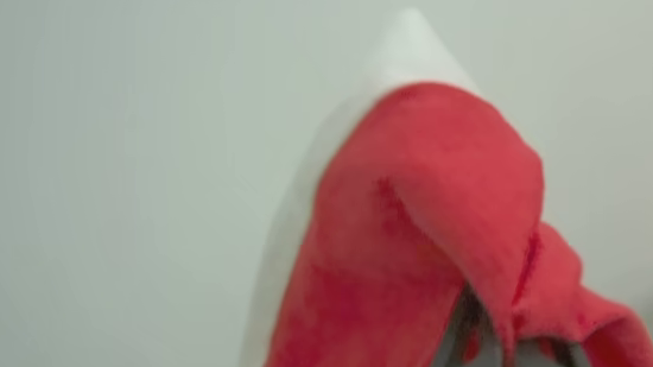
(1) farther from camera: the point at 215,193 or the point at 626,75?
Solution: point at 626,75
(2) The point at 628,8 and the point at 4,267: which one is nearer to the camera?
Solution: point at 4,267
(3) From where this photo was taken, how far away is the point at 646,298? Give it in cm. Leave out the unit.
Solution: 92.8
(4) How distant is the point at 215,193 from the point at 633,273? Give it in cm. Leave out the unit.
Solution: 71.8
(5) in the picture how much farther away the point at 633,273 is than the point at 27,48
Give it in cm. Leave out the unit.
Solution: 44.2
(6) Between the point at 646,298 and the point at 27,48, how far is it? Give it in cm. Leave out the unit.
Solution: 93.6
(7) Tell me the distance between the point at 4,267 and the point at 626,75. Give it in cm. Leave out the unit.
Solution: 75.4
